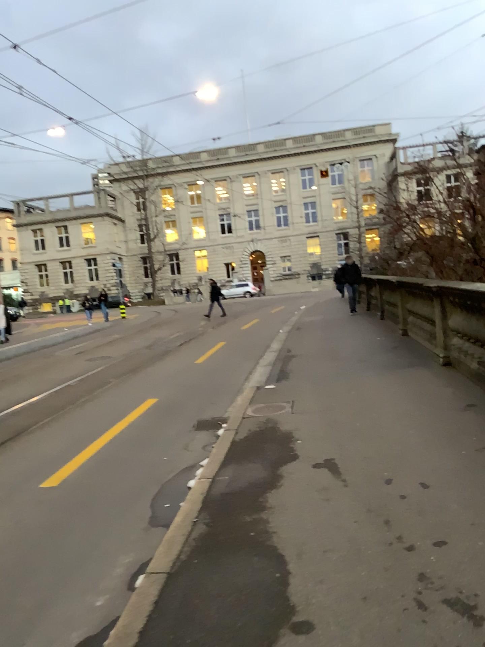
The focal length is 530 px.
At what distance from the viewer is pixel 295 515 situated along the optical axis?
3.26m

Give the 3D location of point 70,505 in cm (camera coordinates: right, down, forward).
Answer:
(-131, 145, 411)

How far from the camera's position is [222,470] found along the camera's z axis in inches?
167

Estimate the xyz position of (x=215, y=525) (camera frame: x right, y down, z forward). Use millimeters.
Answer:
(-164, 1290, 3297)

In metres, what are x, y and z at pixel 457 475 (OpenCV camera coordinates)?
(1.43, 1.05, 3.53)

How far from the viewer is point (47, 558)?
3334 mm

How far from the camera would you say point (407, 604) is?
230 cm

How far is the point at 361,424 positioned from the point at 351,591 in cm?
252

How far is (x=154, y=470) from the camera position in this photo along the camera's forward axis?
4.59m

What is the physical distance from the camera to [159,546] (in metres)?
3.06

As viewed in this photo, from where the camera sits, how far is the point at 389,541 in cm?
281

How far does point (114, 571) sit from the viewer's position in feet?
10.1

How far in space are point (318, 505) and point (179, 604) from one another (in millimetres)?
1162

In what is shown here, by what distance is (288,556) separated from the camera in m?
2.82
